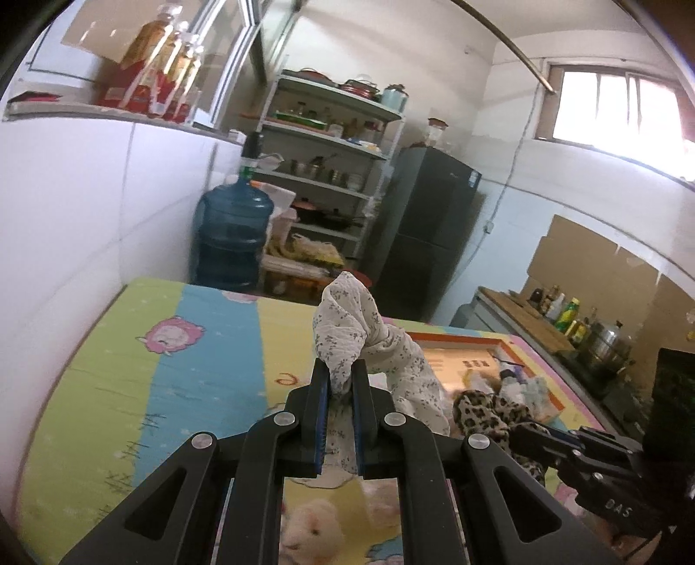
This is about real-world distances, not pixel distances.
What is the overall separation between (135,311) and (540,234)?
2068 mm

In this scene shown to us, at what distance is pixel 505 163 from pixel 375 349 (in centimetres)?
240.1

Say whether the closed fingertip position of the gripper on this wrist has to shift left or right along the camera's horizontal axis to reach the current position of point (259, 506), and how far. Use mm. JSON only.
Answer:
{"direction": "left", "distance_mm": 18}

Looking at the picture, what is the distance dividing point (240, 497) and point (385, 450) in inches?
1.67

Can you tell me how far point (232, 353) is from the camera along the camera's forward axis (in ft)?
0.99

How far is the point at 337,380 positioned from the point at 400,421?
35mm

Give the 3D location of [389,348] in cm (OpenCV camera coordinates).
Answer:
(2.3, 2.5, 12.9)

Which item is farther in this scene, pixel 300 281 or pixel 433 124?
pixel 433 124

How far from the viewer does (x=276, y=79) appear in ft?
4.38

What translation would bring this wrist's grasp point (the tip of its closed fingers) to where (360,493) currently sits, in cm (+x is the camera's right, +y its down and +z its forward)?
(1.6, 13.9, 6.3)

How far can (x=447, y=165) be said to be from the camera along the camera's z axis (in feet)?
5.59

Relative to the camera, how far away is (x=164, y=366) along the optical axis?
24.4 centimetres

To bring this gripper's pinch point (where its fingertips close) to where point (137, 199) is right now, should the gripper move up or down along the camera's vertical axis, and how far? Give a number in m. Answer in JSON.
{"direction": "up", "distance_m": 0.204}

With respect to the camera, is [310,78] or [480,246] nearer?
[310,78]

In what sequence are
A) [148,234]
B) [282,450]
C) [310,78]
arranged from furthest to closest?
[310,78] → [148,234] → [282,450]

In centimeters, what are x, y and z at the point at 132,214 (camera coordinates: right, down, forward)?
(-35.4, -14.1, 33.4)

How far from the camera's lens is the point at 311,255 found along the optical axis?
1.43 metres

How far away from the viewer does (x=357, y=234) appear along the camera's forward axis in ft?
6.84

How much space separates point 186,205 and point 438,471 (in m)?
0.82

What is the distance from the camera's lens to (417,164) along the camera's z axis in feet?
5.76

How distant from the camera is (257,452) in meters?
0.06

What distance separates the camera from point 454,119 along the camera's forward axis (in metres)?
2.03

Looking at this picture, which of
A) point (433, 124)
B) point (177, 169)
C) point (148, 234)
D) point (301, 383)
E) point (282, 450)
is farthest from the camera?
point (433, 124)

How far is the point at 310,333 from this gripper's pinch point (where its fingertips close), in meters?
0.27

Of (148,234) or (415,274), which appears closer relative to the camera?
(148,234)

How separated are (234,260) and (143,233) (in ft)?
1.73

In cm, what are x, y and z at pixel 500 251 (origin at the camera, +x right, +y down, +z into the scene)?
(121.7, -36.1, 179.6)
